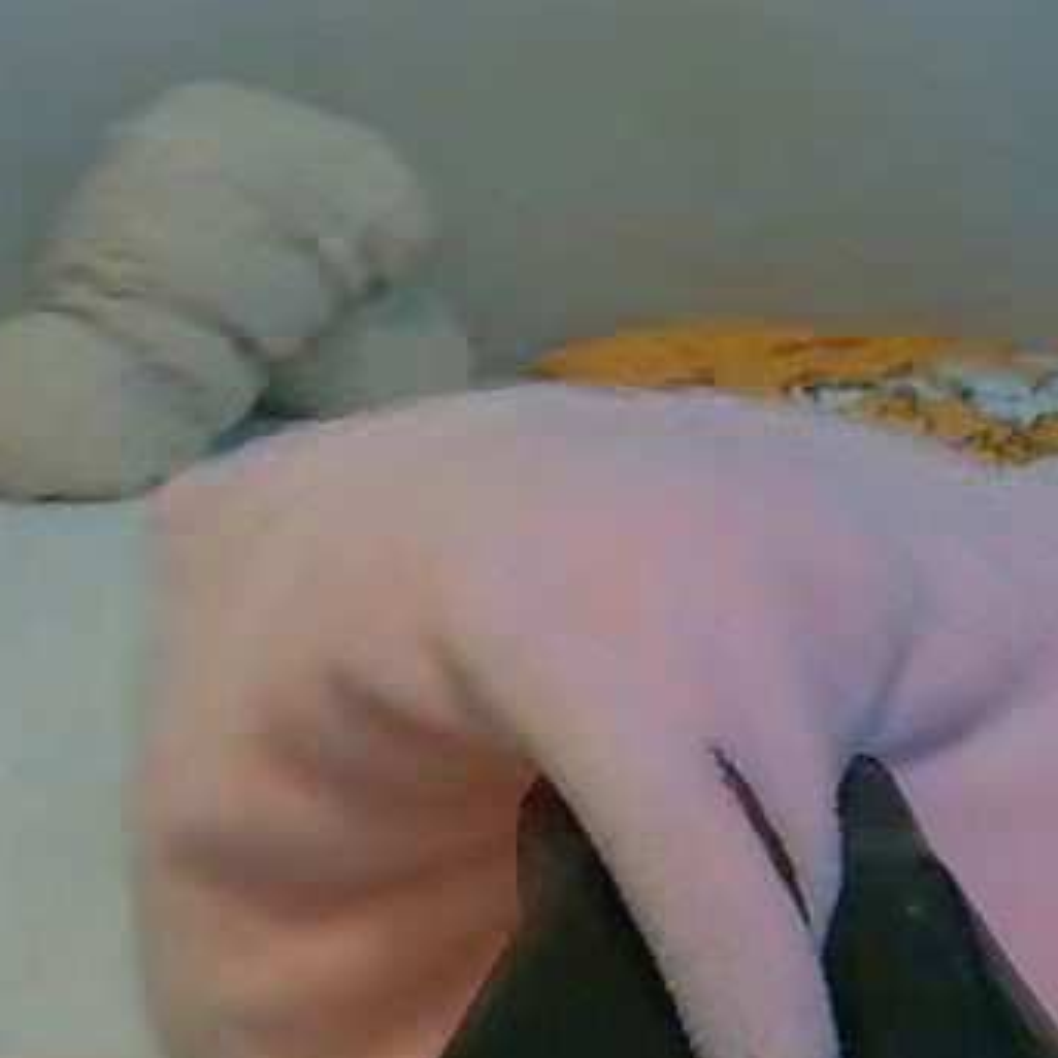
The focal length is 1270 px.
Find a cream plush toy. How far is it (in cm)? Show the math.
Pixel: (199, 283)
Opposite edges: (115, 128), (219, 439)
Size in pixels = √((219 - 115)² + (439 - 128)²) = 328 px
True size ≈ 23.8 cm
Distance from the camera = focal length · true size / size in pixels = 1270 · 23.8 / 328 = 92.2 cm
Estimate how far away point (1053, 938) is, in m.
0.104
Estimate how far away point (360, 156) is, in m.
0.997
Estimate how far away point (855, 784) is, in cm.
8.0
